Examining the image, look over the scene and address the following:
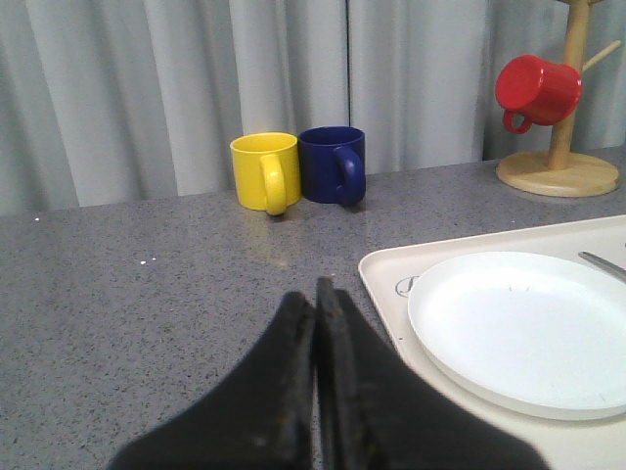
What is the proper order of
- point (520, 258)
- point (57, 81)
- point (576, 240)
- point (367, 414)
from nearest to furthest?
point (367, 414) < point (520, 258) < point (576, 240) < point (57, 81)

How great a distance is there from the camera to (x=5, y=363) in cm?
38.9

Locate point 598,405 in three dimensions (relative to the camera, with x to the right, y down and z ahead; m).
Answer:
(0.175, 0.118, 0.297)

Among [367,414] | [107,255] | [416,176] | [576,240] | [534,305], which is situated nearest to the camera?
[367,414]

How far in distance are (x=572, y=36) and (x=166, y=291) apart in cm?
54.6

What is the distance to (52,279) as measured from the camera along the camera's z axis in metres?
0.502

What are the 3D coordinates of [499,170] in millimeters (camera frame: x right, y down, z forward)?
(256, -58, 665)

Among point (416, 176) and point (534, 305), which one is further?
point (416, 176)

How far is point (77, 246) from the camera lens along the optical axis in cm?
56.8

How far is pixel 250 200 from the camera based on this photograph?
62.5 cm

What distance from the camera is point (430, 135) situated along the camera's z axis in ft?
2.339

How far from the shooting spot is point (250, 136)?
2.167ft

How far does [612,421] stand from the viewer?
300 millimetres

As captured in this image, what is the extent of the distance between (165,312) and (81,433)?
0.129 m

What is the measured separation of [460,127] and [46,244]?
1.881 feet

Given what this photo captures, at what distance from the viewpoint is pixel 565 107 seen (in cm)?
56.4

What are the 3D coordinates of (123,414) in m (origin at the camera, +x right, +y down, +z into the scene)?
(-0.131, 0.139, 0.334)

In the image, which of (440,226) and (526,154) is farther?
(526,154)

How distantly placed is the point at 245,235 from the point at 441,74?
357 millimetres

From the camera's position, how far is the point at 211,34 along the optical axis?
2.091ft

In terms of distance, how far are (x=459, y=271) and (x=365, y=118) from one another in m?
0.306

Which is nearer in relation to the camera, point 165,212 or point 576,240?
point 576,240

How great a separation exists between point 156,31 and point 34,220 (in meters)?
0.297
